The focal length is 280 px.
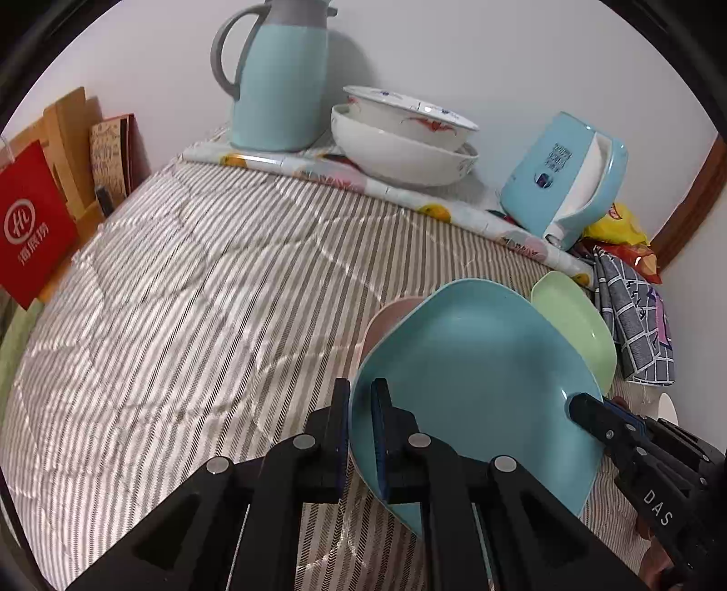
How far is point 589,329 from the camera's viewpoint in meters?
0.260

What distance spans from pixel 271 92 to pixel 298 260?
230 mm

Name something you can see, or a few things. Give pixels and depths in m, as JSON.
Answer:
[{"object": "pink plate", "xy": [386, 318], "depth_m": 0.187}]

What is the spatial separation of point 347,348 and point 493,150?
1.411 feet

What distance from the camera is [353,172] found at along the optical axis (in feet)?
0.944

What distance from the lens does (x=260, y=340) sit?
0.184m

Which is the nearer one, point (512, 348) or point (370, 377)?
point (370, 377)

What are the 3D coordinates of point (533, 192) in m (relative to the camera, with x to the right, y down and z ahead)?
(0.244, -0.172, 0.307)

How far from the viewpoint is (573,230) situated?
11.70 inches

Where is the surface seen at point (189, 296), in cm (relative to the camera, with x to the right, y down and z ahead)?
(-13.2, -1.6, 18.9)

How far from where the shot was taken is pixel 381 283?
0.235 metres

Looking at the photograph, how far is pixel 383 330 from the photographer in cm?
18.6

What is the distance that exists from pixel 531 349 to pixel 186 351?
23.1 centimetres

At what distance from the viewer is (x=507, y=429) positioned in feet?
0.455

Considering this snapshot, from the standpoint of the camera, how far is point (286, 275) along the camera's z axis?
21.9 centimetres

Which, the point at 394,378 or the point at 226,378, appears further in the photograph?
the point at 226,378

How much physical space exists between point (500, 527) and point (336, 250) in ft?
0.766

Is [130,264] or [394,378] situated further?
[130,264]
